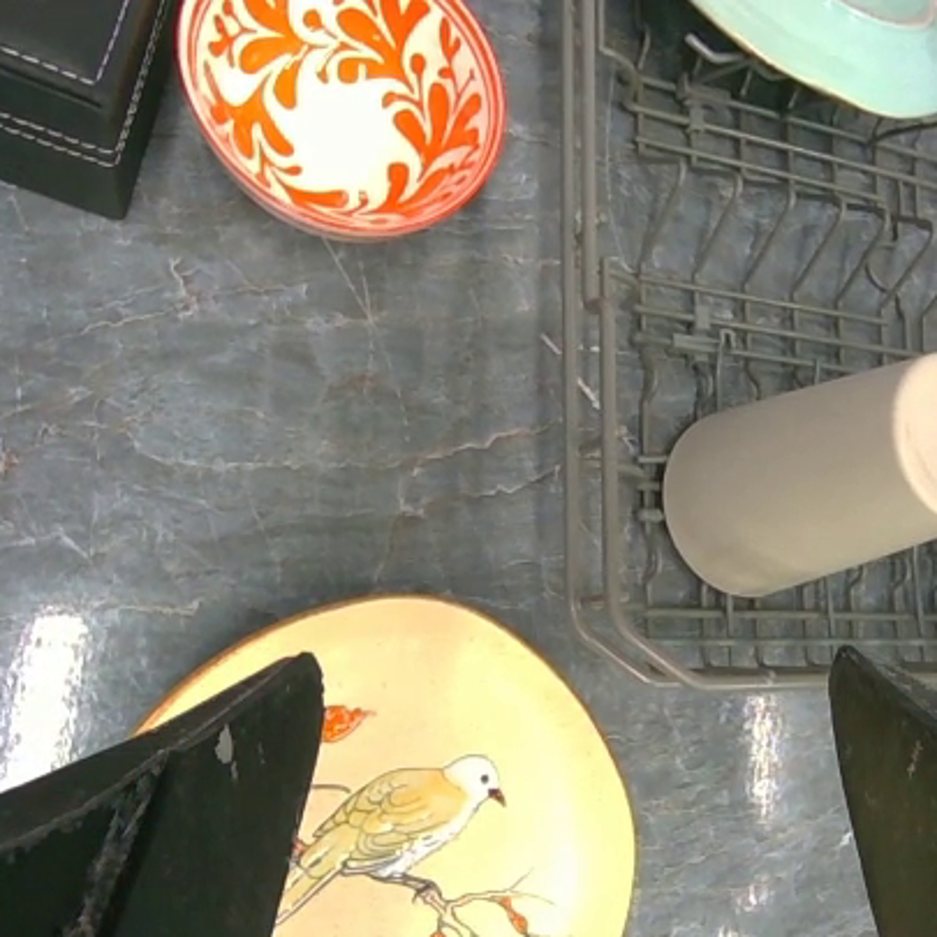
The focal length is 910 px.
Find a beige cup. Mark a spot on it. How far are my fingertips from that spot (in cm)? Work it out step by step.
Where the fingertips would meet: pixel (574, 671), depth ≈ 14.9 cm
Beige cup: pixel (794, 487), depth ≈ 33.4 cm
Forward = object depth − fingertip depth = 33.4 − 14.9 = 18.5 cm
Right of the fingertips ≈ 7.9 cm
Down from the fingertips ≈ -4.5 cm
Straight-line distance = √(forward² + right² + down²) = √(18.5² + 7.9² + (-4.5)²) = 20.6 cm
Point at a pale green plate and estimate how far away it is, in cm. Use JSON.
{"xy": [878, 56], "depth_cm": 39.4}
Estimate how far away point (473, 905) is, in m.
0.357
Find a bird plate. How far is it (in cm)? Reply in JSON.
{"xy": [461, 878], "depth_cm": 35.6}
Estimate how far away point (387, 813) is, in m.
0.348
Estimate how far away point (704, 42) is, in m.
0.450
